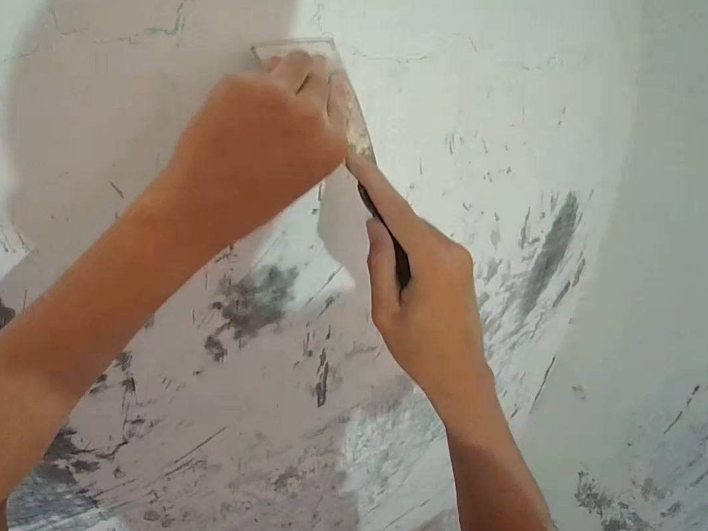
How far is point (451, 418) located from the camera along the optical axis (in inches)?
10.32

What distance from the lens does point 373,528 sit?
927mm

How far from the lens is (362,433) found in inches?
23.74

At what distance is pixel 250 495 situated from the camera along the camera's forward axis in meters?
0.529

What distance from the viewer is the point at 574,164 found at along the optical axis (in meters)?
0.618

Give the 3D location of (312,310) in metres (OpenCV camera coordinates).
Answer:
(-0.042, 0.046, 0.413)

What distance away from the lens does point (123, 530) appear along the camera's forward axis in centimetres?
41.6

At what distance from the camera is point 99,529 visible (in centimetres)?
39.2

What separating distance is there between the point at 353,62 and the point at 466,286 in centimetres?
19.7

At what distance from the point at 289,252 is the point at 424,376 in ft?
0.560

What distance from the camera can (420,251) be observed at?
24.2 cm

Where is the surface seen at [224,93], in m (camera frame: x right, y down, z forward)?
(-0.061, -0.084, 0.178)

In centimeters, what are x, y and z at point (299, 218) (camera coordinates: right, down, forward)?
(-4.7, -4.2, 35.4)

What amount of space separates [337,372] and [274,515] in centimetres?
33.9

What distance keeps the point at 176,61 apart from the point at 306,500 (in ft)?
2.215

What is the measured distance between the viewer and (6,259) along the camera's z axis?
21.3cm

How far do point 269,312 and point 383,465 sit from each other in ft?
1.616

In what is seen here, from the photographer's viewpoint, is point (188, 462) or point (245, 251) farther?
point (188, 462)

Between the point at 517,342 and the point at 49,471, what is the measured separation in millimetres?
825
